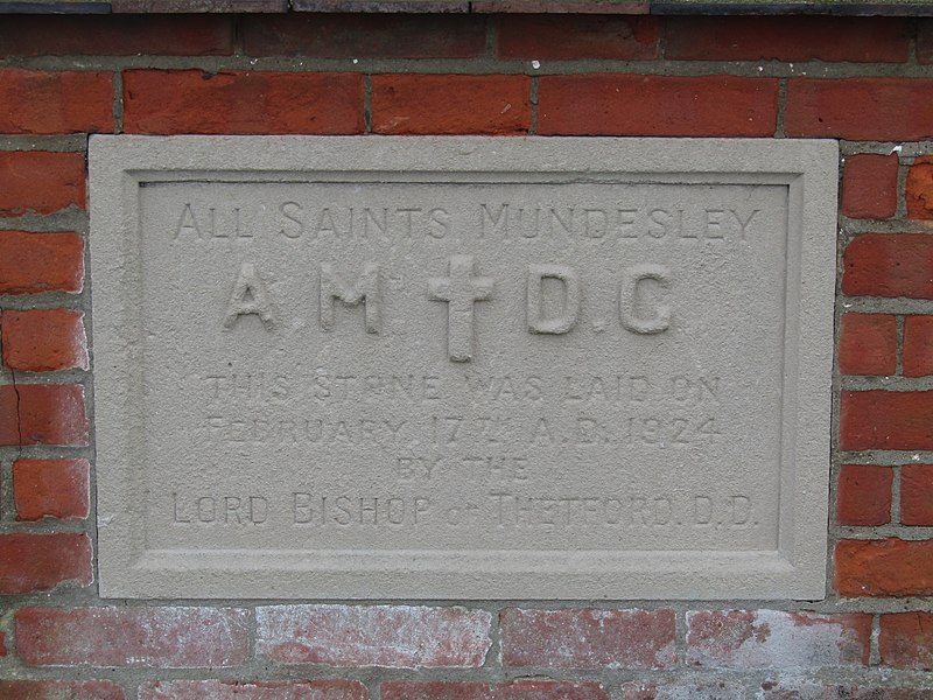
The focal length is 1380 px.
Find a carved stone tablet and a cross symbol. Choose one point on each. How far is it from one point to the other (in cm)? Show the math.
Carved stone tablet: pixel (464, 370), depth: about 131.0 cm
Cross symbol: pixel (460, 303), depth: about 129.5 cm
Offset across the image: about 6.3 cm
Depth offset = 131.0 - 129.5 = 1.5 cm
Total distance = sqrt(offset across the image^2 + depth offset^2) = sqrt(6.3^2 + 1.5^2) = 6.5 cm
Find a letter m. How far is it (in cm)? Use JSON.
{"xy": [350, 294], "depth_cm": 129.4}
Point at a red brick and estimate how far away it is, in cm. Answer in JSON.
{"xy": [786, 37], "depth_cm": 126.9}
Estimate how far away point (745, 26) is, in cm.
126.8
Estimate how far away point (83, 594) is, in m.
1.33
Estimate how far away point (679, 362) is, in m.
1.31
